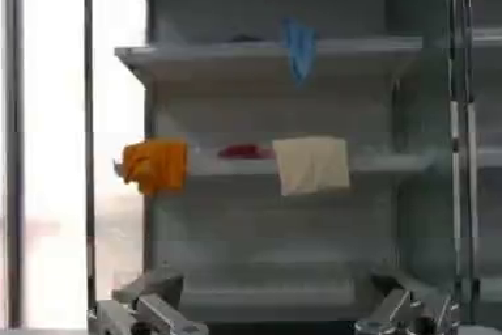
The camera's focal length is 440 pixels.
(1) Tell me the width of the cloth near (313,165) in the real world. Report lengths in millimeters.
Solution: About 189 mm, judging by the image.
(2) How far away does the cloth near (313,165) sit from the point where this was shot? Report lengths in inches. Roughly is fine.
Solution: About 47 in from the camera.
